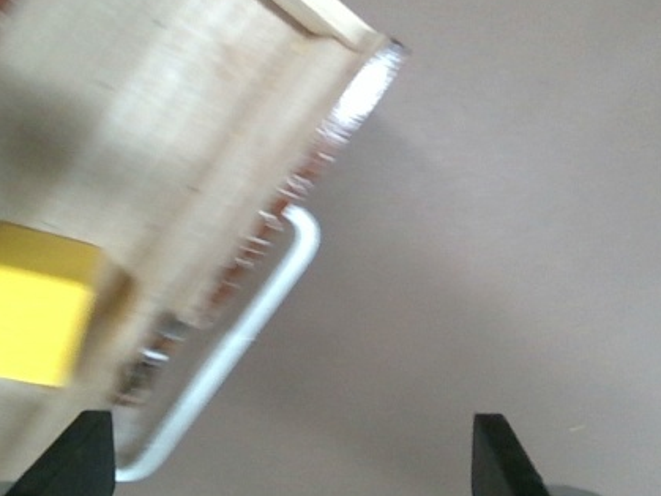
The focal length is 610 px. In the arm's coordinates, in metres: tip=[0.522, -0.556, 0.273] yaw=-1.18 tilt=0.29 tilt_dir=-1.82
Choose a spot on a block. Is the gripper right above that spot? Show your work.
Block: at (19, 289)
Where the gripper would land: (224, 205)
Gap right in the image ≈ -0.090 m
Gap up in the image ≈ 0.014 m, after correcting for the viewing angle (in raw pixels, the point is below the landing spot)
Image right, in the arm's axes = (cos(yaw), sin(yaw)) = (cos(-1.18), sin(-1.18)) = (0.381, -0.925)
Image up, in the arm's axes = (-sin(yaw), cos(yaw)) = (0.925, 0.381)
Move = gap right × image right + gap up × image up = -0.090 × (0.381, -0.925) + 0.014 × (0.925, 0.381) = (-0.021, 0.089) m
New position = tip + move = (0.522, -0.556) + (-0.021, 0.089) = (0.501, -0.467) m
Length of the move = √((-0.021)² + 0.089²) = 0.091 m
Lined up (within 0.02 m)? 0.091 ≥ 0.02, so no
